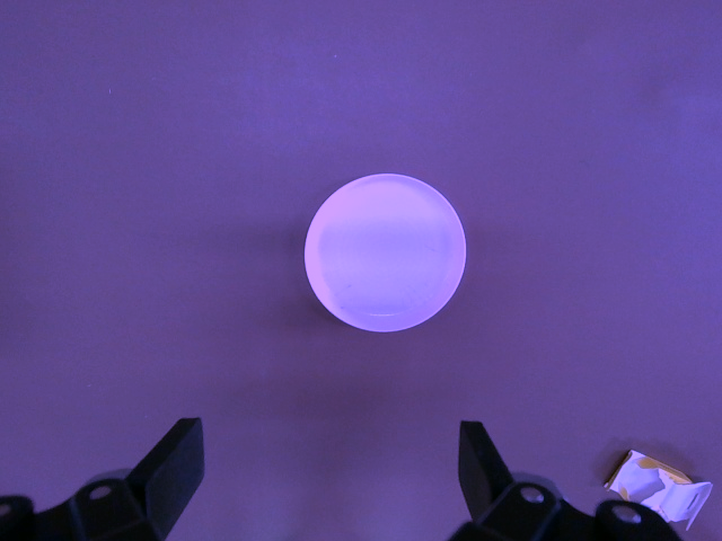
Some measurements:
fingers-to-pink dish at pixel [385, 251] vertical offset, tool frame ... up: 4.3 cm
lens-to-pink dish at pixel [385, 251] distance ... 51.6 cm
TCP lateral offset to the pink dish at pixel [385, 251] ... right: 3.9 cm
